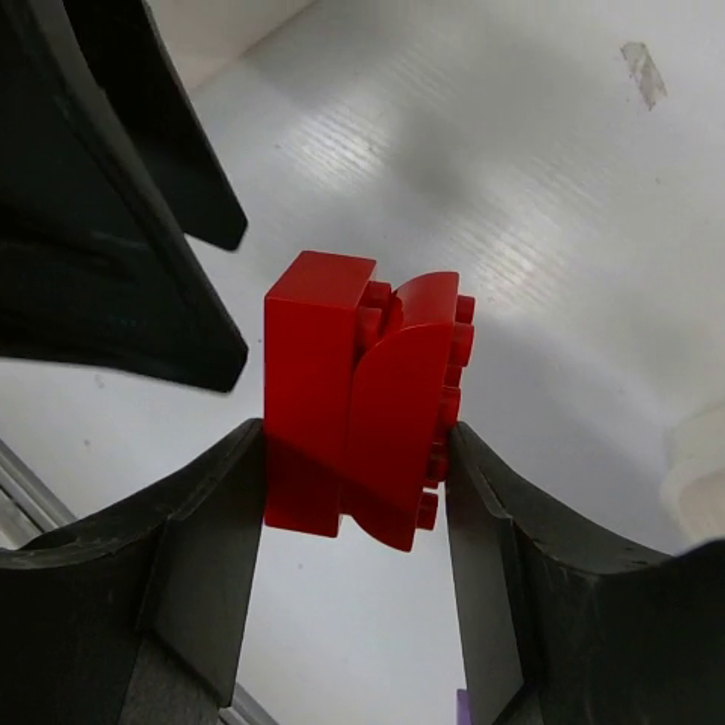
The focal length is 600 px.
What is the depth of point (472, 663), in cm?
10.0
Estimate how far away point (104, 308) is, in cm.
12.0
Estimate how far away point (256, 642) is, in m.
0.34
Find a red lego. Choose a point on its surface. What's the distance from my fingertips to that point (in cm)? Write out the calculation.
Where the fingertips would meet: pixel (355, 434), depth ~ 14.9 cm
Red lego: pixel (367, 358), depth ~ 12.1 cm
Forward = object depth - fingertip depth = 12.1 - 14.9 = -2.8 cm
Right of the fingertips ~ 0.4 cm
Down from the fingertips ~ -1.9 cm
Total distance = sqrt(forward**2 + right**2 + down**2) = sqrt((-2.8)**2 + 0.4**2 + (-1.9)**2) = 3.4 cm
